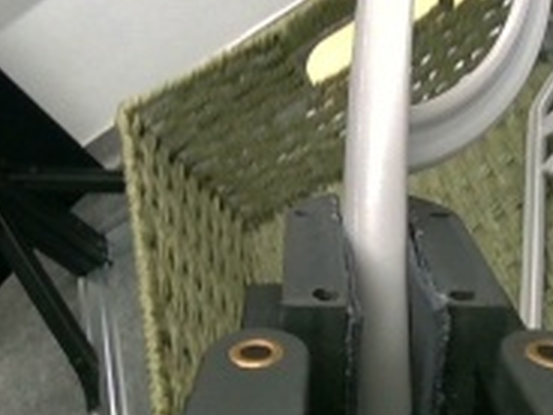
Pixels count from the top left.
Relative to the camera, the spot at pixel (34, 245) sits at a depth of 1.3 m.
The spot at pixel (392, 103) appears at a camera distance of 0.1 m.
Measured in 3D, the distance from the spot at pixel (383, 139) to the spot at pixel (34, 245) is 1.3 m.
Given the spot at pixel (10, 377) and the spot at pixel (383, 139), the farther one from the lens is the spot at pixel (10, 377).
